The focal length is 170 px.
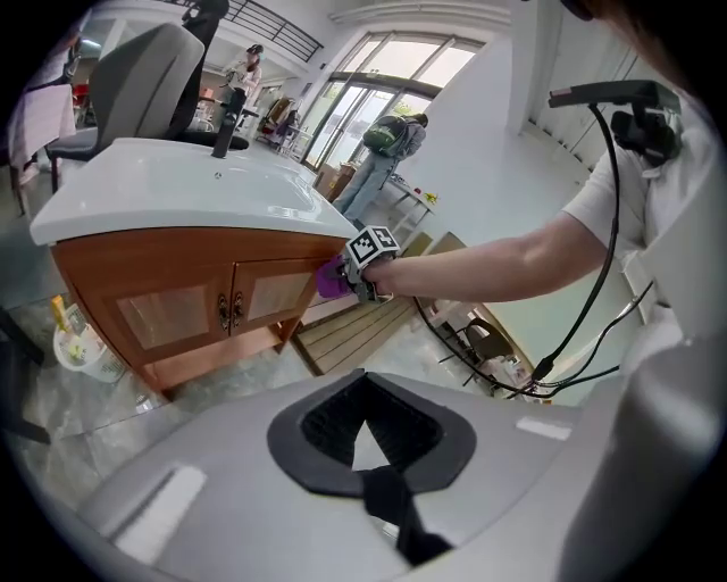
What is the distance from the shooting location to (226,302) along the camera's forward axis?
328 mm

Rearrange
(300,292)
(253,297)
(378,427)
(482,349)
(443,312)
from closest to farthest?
(378,427) → (253,297) → (300,292) → (482,349) → (443,312)

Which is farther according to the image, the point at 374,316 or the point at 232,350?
the point at 374,316

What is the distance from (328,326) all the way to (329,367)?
277 millimetres

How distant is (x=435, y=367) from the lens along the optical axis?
1599mm

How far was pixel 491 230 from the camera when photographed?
1853 mm

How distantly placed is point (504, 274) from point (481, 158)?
264.8cm

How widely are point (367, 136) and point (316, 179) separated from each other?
131.6cm

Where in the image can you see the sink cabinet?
(192, 296)

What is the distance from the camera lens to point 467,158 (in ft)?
5.89

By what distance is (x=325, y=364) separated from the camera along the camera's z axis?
0.89 metres

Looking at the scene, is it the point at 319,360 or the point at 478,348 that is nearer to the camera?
the point at 319,360

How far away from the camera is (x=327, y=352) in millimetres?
947

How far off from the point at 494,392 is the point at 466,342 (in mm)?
858

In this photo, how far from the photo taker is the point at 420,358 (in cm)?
157.9

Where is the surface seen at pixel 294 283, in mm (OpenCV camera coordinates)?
(-192, -12, 469)

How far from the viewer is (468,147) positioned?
5.721ft

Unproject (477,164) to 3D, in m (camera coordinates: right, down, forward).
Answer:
(1.545, -1.660, 1.749)
